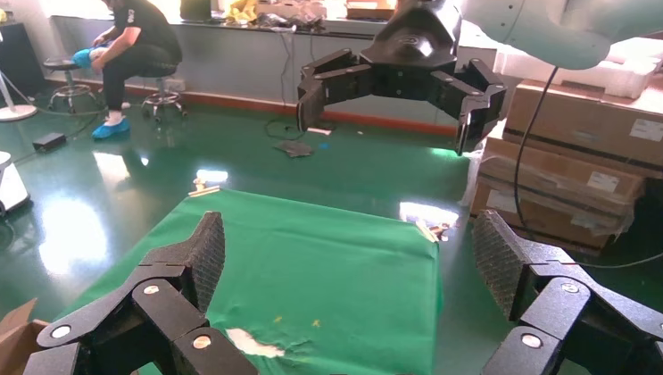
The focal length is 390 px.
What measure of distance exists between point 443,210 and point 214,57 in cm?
274.1

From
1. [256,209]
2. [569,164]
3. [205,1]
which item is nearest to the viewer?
[256,209]

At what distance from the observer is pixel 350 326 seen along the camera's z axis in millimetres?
634

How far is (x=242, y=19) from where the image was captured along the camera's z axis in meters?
3.598

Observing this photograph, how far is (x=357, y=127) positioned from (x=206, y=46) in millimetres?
1689

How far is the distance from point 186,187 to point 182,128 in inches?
45.43

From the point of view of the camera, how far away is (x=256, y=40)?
3.684 meters

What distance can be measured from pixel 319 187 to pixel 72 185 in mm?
1778

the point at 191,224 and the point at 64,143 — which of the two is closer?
the point at 191,224

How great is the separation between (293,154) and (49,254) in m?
1.814

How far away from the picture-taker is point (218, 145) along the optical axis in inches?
132.83

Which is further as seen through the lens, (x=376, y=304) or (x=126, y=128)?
(x=126, y=128)

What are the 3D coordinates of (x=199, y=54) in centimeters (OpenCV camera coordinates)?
(-133.0, -133.1, 392.2)

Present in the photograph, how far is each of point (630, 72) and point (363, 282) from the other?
1715 millimetres

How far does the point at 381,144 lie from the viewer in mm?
3456

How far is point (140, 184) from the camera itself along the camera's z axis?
109.68 inches

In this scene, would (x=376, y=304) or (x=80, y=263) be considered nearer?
(x=376, y=304)

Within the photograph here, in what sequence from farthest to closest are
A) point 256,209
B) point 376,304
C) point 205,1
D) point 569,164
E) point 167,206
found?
1. point 205,1
2. point 167,206
3. point 569,164
4. point 256,209
5. point 376,304

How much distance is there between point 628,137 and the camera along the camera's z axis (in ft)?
5.492

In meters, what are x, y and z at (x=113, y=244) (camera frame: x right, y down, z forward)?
(-1.257, 0.328, 2.198)

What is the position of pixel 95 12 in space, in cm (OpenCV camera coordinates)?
(-245.7, -182.8, 404.4)

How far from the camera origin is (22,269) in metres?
1.987

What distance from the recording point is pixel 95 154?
10.362 ft
